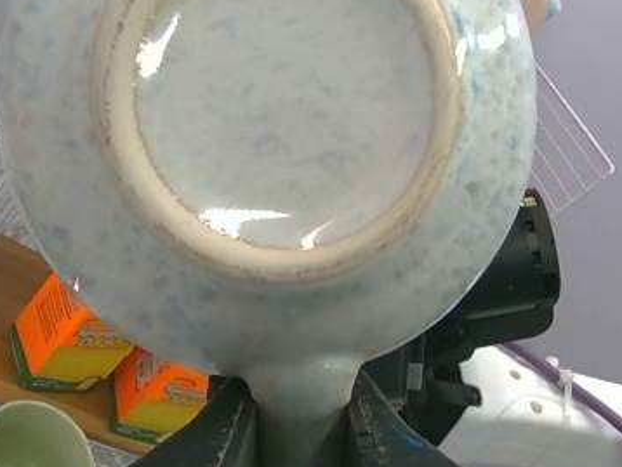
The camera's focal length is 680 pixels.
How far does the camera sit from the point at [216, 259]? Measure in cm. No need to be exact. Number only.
9

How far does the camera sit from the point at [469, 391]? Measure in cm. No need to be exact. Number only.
35

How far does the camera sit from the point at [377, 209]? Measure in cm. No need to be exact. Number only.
10

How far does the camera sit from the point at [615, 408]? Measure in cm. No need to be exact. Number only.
39

